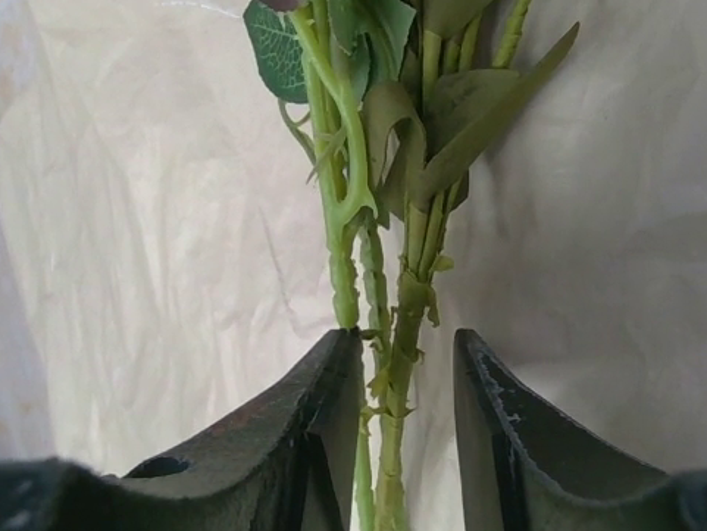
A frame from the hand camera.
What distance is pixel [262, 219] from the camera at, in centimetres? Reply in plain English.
Relative to the camera, pixel [262, 219] sits at a depth of 20.9 centimetres.
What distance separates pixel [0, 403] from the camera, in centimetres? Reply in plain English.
The estimated depth of pixel [0, 403] from the camera is 49.7 centimetres.
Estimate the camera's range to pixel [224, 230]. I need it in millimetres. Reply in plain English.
The estimated depth of pixel [224, 230] from the camera is 227 millimetres.
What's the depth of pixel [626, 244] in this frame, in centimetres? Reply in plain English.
Looking through the camera, pixel [626, 244] is about 11.9 centimetres away.
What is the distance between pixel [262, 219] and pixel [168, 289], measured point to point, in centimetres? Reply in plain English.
A straight line from pixel [262, 219] to pixel [168, 289] would be 7.4 centimetres long.
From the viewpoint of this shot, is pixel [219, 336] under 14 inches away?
Yep
